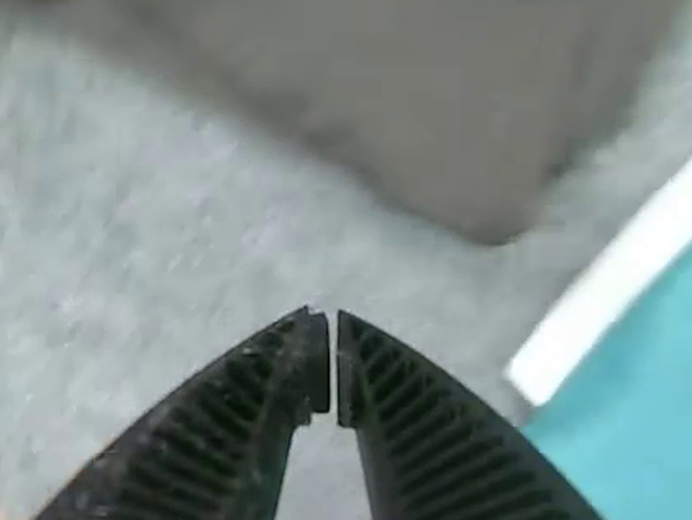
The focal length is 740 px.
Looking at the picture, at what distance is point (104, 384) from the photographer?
9.44 inches

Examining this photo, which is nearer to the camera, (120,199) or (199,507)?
(199,507)

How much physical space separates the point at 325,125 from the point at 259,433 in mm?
136

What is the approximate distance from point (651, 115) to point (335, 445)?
0.150m

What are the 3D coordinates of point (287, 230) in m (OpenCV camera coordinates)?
(-0.018, -0.009, 0.232)

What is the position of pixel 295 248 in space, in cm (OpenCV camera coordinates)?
(-1.6, -0.4, 23.4)

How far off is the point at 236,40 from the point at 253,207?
0.049 metres

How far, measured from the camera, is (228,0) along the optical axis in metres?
0.211

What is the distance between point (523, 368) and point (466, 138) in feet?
0.243

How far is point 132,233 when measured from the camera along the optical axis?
22.7 centimetres

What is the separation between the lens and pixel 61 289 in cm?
23.0

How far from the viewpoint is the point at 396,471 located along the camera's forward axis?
0.321 ft

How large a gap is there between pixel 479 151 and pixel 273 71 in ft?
0.223

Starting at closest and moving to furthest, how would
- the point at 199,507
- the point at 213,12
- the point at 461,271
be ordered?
the point at 199,507, the point at 213,12, the point at 461,271

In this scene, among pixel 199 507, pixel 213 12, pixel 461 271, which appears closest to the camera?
pixel 199 507

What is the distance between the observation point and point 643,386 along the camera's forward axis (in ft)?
0.696

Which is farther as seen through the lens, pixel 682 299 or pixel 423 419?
pixel 682 299

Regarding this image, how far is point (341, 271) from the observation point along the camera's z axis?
0.237 meters

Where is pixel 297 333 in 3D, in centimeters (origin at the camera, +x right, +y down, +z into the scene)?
(-0.8, 1.3, 13.0)

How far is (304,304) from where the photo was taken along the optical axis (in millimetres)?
239

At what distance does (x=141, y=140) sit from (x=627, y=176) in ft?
0.500

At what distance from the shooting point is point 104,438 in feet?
0.806
